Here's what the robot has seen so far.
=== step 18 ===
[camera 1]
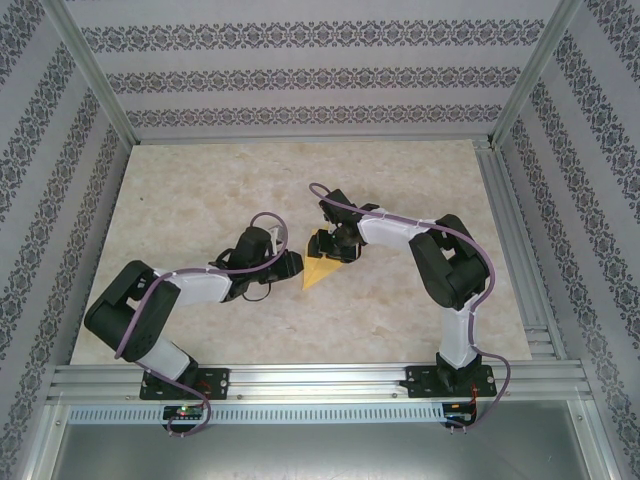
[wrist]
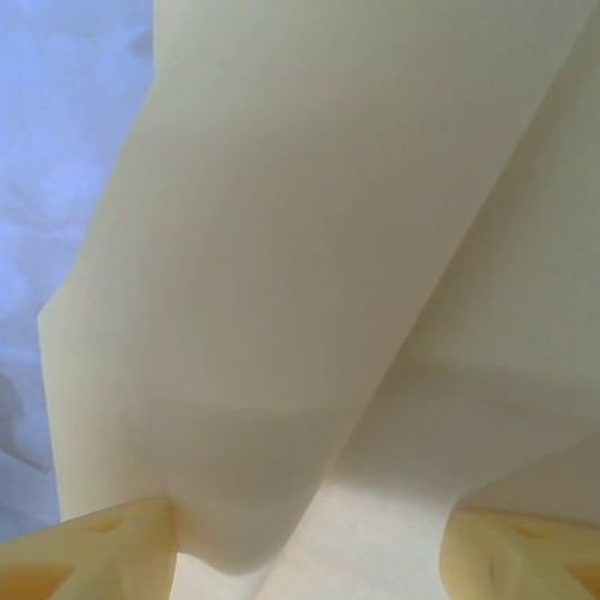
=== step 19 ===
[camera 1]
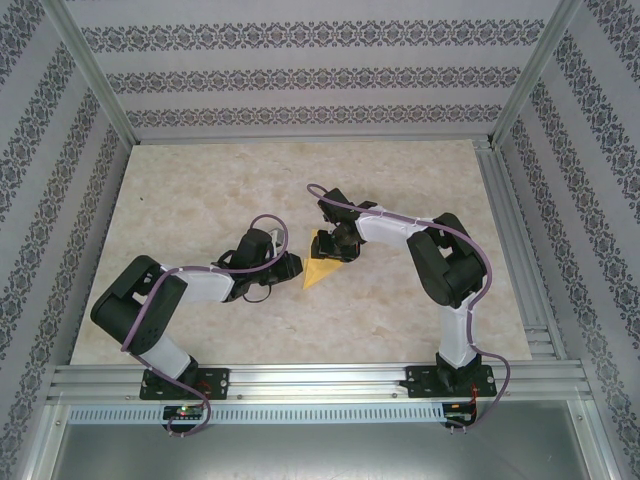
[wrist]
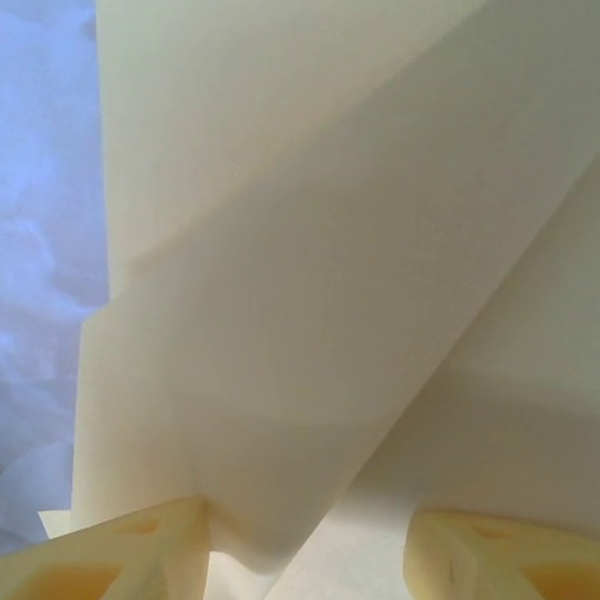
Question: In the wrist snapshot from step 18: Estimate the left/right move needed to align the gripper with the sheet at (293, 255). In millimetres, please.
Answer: 4mm to the left

